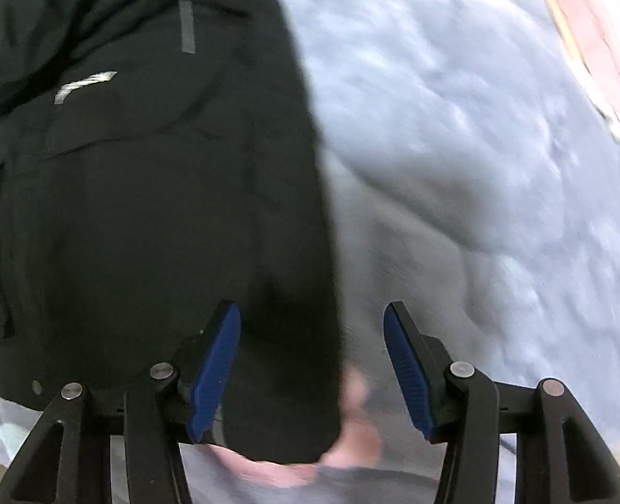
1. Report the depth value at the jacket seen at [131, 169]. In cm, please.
19.0 cm
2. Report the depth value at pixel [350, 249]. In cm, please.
18.4 cm
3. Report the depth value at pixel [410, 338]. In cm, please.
9.3 cm
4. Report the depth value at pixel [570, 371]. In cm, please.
16.5 cm
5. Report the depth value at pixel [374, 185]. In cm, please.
17.9 cm
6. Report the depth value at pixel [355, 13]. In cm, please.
18.9 cm
